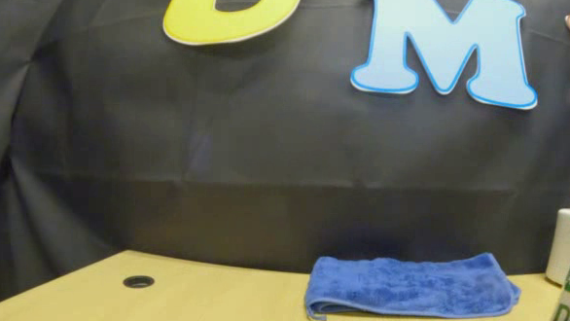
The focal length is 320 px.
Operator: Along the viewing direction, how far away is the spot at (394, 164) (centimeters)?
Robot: approx. 53.6 centimeters
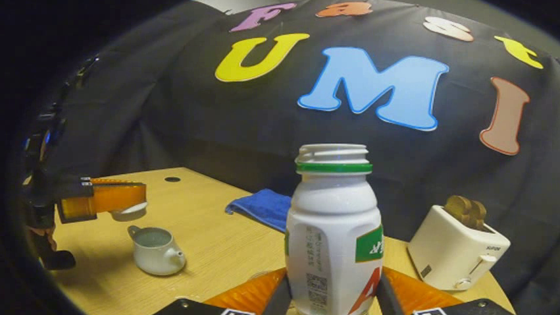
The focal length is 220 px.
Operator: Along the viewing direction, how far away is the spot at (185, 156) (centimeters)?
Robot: approx. 82.6 centimeters
